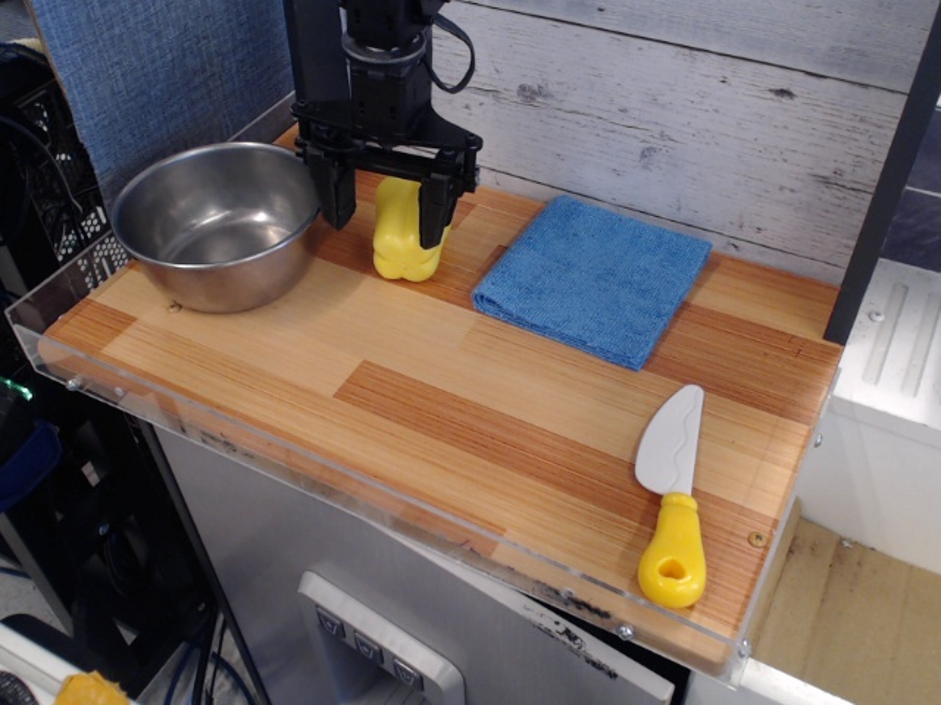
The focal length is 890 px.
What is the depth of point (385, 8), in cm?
40.4
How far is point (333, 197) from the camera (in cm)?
48.6
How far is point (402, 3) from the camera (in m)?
0.402
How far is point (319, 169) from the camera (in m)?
0.475
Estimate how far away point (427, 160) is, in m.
0.470
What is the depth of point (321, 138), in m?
0.472
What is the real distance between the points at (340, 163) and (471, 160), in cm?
7.4
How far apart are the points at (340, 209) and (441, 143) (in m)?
0.081
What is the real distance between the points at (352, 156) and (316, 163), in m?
0.019
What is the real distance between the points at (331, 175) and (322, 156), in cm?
1.2
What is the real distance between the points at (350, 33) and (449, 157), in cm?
7.9
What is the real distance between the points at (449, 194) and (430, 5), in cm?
9.5
